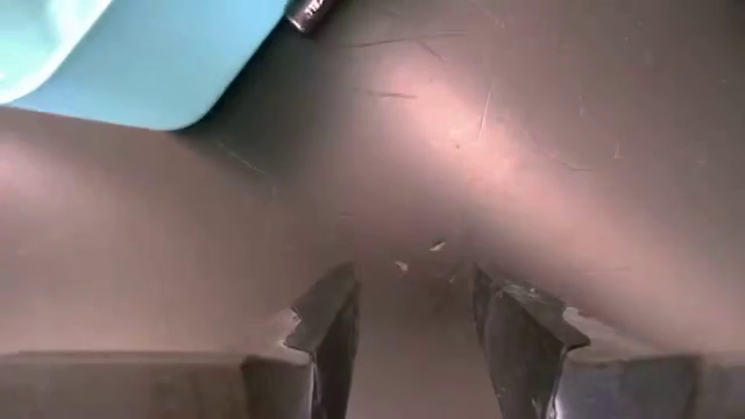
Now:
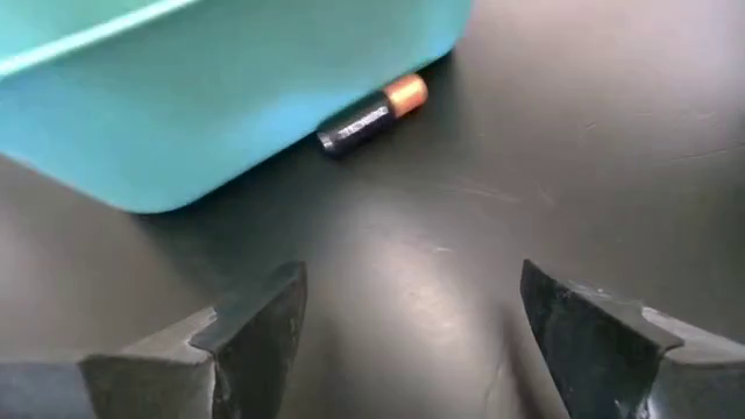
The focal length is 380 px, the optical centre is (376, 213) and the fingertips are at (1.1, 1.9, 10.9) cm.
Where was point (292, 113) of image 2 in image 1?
[254, 8]
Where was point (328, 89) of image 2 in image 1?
out of view
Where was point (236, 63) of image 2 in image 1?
out of view
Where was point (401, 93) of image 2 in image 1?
out of view
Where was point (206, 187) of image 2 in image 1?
[216, 93]
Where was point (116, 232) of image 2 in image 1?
[163, 149]
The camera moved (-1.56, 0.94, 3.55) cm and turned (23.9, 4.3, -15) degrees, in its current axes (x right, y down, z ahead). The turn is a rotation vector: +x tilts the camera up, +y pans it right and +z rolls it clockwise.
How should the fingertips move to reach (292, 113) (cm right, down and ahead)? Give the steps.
Same point in image 1: (254, 8)
Lens distortion: small
Corrected for the turn = (254, 8) rotated by (-23.9, -4.3, 15) degrees = (272, 156)
Disparity in y = 156 - 113 = 43 px
Pixels from centre = 156 - 213 = -57 px
Depth = (focal length * move down - pixels from centre * move ahead) / disparity = (380 * 0.94 - (-57) * 3.55) / 43 = (357.2 - (-202.35)) / 43 = 559.55 / 43 = 13.0 cm
Right of the camera = (x - centre x) * depth / focal length = (292 - 376) * 13.0 / 380 = -2.9 cm
Down from the camera = (y - centre y) * depth / focal length = (113 - 213) * 13.0 / 380 = -3.4 cm
Offset = (right, down, depth) - fingertips = (-2.9, -3.4, 13.0) - (1.1, 1.9, 10.9) = (-4.0, -5.3, 2.1) cm
Would closing now pinch that exact spot? no
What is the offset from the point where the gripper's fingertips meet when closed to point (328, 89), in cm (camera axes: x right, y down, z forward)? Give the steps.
Same point in image 1: out of view, so can't triangulate
Depth: about 14.1 cm
Right of the camera = (x - centre x) * depth / focal length = (328 - 376) * 14.1 / 380 = -1.8 cm
Down from the camera = (y - centre y) * depth / focal length = (89 - 213) * 14.1 / 380 = -4.6 cm
Offset = (right, down, depth) - fingertips = (-1.8, -4.6, 14.1) - (1.1, 1.9, 10.9) = (-2.9, -6.5, 3.2) cm
Would closing now pinch that exact spot? no
